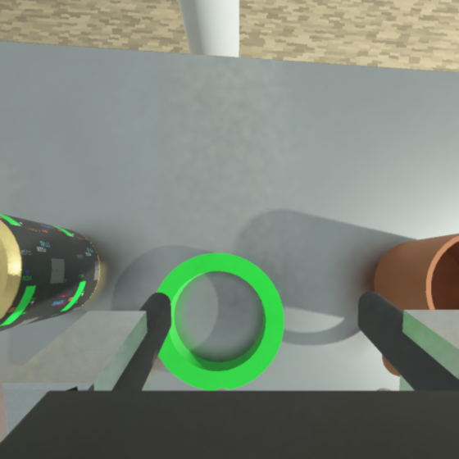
Q: Question for the scene: gripper goes 100 millimetres ahead in its facing direction — is the roll of tape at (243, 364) still beyond it?
A: No
Q: How far forward of the tool tip is the can, along the tool axis?
A: 34 millimetres
Q: How much do the fingers need to go left or right to get in line with the can?
A: Left: 131 millimetres
Q: Give the horizontal offset in the image from the fingertips to the roll of tape.
A: Left: 8 millimetres
Q: How far must I push the gripper forward so the fingertips line up with the mug?
A: 55 millimetres
